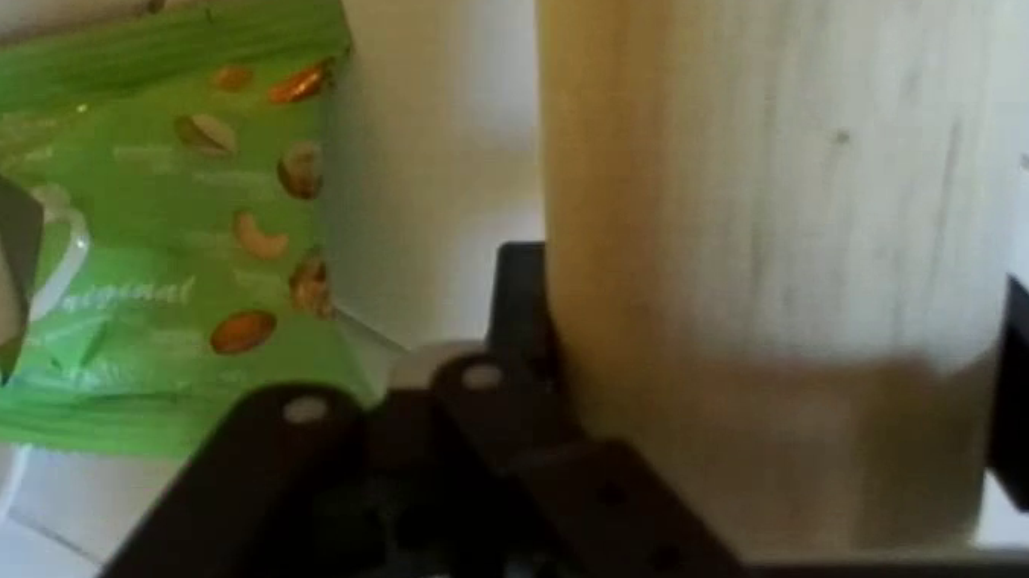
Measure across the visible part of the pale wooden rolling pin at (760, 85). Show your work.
True size ~ 5.5 cm
Opposite edges: (542, 85), (1026, 85)
Apparent size = 1026 - 542 = 484 px
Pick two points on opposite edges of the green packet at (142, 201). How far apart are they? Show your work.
True size ~ 8.8 cm
Opposite edges: (132, 20), (157, 453)
Apparent size = sqrt((157 - 132)**2 + (453 - 20)**2) = 434 px
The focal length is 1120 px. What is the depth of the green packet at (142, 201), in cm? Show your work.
Distance from the camera = focal length * true size / apparent size = 1120 * 8.8 / 434 = 22.7 cm
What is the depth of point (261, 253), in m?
0.218
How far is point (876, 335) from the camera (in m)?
0.127
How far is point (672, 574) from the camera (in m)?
0.086
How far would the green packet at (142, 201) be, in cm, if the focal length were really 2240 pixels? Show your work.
Distance from the camera = focal length * true size / apparent size = 2240 * 8.8 / 434 = 45.4 cm
